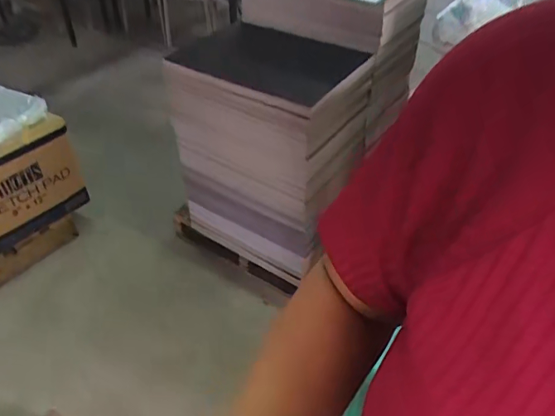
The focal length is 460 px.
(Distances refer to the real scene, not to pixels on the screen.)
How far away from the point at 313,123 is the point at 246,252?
23.77 inches

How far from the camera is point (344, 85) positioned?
49.20 inches

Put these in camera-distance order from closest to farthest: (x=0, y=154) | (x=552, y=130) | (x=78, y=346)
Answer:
(x=552, y=130)
(x=0, y=154)
(x=78, y=346)

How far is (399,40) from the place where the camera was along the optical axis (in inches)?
60.21

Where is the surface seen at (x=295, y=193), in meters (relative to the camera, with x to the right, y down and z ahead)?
(0.050, -0.041, 1.294)

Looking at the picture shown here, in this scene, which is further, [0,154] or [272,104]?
[0,154]

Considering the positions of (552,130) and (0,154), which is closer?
(552,130)

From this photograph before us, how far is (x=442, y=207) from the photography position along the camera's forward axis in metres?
0.215

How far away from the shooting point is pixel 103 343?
1.751m

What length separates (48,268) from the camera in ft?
5.801

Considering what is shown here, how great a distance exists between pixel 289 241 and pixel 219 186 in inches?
11.85

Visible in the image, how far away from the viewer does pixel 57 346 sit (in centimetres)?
168.9

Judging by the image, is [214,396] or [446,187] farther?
[214,396]

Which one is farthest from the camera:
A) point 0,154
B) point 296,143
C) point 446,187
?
point 0,154

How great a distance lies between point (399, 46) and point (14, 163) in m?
1.307

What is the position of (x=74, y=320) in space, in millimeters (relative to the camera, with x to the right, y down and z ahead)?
(-772, 426, 1753)

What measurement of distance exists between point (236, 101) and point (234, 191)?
0.336 metres

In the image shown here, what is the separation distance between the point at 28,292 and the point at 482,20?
5.699 ft

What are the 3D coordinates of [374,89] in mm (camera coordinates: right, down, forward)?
(309, -381, 1480)

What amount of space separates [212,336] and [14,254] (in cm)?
76.9

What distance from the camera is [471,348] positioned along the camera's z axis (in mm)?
194

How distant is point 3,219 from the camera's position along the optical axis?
1.543 meters

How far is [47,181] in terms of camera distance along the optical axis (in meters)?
1.610
